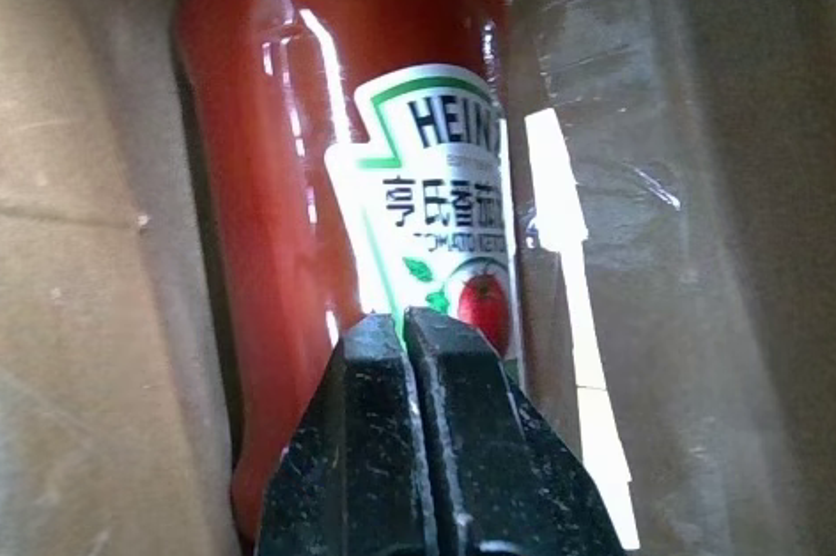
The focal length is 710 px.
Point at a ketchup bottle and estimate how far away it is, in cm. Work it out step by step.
Location: (340, 30)
Edge pixels: (216, 220), (500, 187)
Span in pixels = √((500 - 216)² + (220 - 187)²) = 286 px
Real span ≈ 4.4 cm
Distance from the camera = focal length · real span / span in pixels = 710 · 4.4 / 286 = 10.9 cm
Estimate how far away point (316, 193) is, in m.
0.104
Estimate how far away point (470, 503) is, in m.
0.061
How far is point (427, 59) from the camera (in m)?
0.102
